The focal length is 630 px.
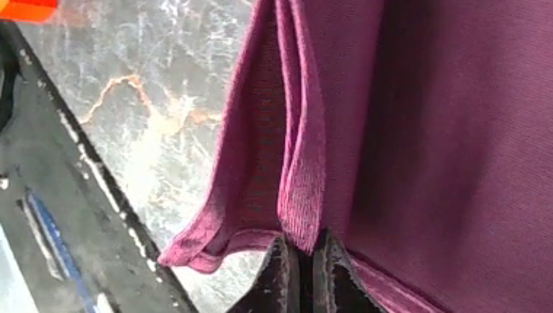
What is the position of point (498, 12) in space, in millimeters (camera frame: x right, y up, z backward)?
(50, 32, -140)

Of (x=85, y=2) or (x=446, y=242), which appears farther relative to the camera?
(x=85, y=2)

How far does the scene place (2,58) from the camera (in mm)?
396

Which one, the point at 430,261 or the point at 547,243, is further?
the point at 430,261

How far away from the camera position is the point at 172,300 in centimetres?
25.8

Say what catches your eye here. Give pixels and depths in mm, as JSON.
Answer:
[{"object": "layered hem", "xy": [297, 176], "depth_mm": 132}]

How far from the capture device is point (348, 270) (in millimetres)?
117

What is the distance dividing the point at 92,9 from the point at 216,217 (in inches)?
7.54

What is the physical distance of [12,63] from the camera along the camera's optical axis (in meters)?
0.397

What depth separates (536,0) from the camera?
13.3 cm

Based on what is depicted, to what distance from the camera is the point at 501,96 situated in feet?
0.459

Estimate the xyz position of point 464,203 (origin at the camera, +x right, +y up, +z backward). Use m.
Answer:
(0.045, -0.011, -0.148)

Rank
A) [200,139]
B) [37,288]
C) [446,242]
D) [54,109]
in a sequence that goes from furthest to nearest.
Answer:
[37,288]
[54,109]
[200,139]
[446,242]

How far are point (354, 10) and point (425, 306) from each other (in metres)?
0.075

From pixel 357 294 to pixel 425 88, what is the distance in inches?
2.79

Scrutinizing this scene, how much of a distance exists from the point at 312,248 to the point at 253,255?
0.083 meters

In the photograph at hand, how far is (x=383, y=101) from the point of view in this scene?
0.168 m

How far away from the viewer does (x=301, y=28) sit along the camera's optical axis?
13.1 centimetres
